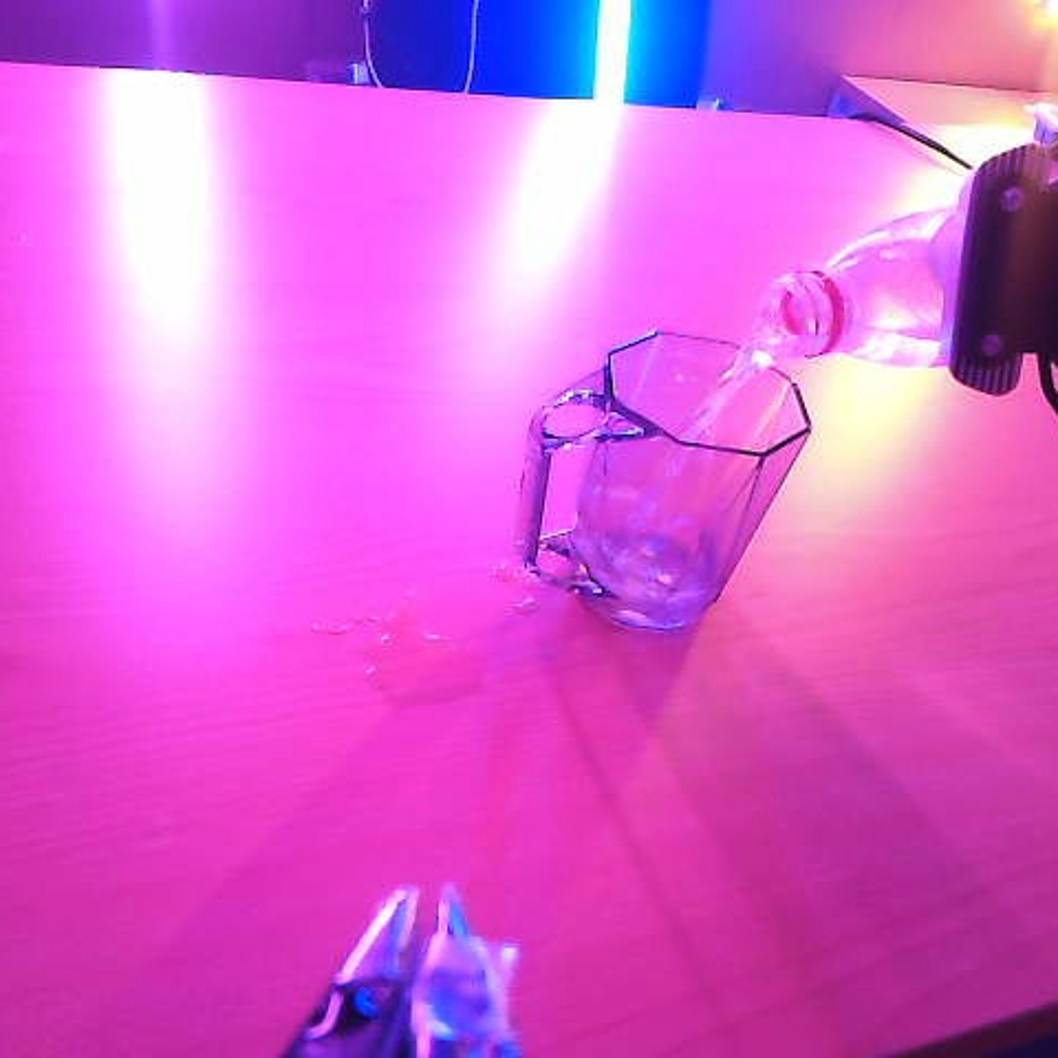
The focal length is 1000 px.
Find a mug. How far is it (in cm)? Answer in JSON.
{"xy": [660, 461], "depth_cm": 35.6}
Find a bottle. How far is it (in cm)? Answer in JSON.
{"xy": [873, 303], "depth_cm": 36.9}
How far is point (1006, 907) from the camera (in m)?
0.349
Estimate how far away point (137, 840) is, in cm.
31.3
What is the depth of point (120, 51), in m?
1.282
